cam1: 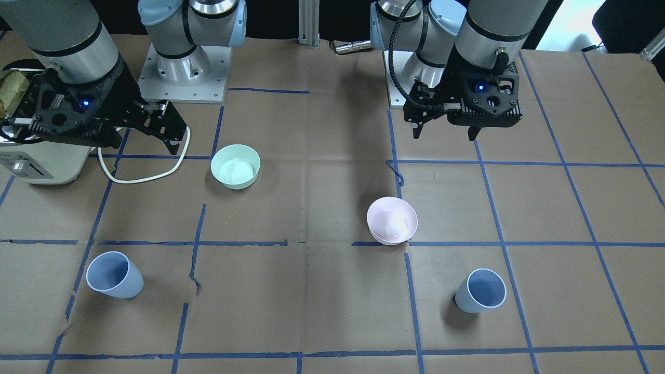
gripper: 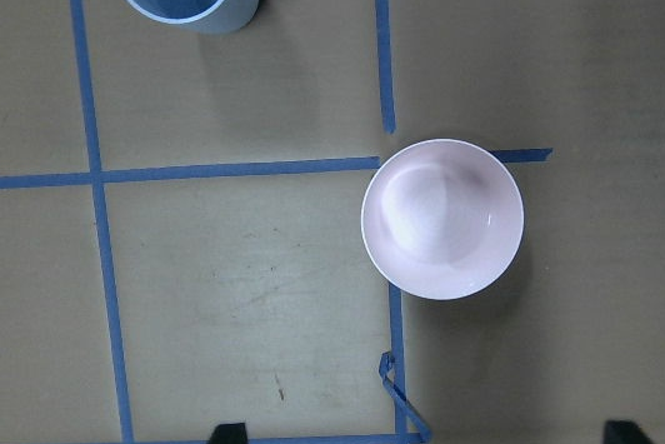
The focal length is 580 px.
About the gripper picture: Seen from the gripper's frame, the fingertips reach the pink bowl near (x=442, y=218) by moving 3.6 cm right, 2.6 cm up and 31.2 cm forward.
